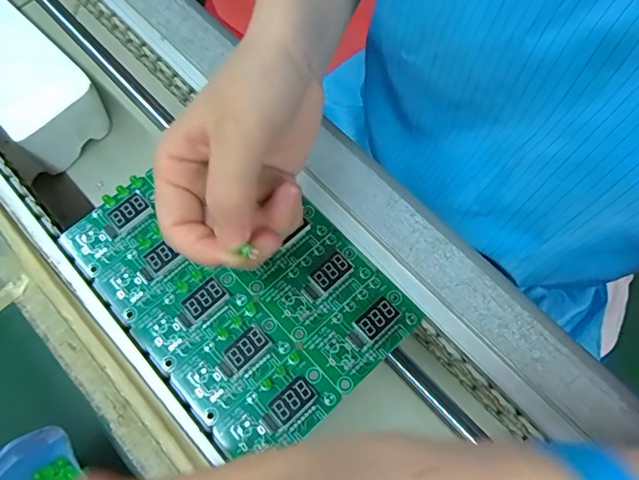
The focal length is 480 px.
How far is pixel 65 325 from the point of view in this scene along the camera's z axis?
258 mm

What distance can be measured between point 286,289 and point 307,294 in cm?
1.2

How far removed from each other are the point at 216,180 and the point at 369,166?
0.124 m

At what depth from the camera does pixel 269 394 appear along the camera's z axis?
0.849 feet

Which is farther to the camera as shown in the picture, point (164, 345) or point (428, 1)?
point (164, 345)

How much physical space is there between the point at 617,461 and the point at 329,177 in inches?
7.91

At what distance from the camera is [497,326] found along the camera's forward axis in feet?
0.854

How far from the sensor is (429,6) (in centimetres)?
23.5

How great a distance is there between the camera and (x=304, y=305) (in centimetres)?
27.7

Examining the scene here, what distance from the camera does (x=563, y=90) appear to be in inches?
8.27

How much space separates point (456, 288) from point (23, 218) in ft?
0.855

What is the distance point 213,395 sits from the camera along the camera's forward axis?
0.850ft

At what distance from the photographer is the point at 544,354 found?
25.3cm

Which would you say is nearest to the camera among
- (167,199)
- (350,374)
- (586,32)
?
(586,32)

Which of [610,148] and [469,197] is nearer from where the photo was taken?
[610,148]

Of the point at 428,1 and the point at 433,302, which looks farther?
the point at 433,302

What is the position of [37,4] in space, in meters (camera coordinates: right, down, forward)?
(-0.292, -0.243, 0.494)

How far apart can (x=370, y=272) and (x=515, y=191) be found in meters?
0.091

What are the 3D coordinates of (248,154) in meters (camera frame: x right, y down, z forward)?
(-0.030, -0.035, 0.199)

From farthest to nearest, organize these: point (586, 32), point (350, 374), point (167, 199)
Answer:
1. point (350, 374)
2. point (167, 199)
3. point (586, 32)

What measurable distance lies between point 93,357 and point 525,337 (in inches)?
9.07

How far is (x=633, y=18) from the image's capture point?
0.174m

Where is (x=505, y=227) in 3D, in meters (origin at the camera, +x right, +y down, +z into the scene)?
(0.108, -0.007, 0.277)
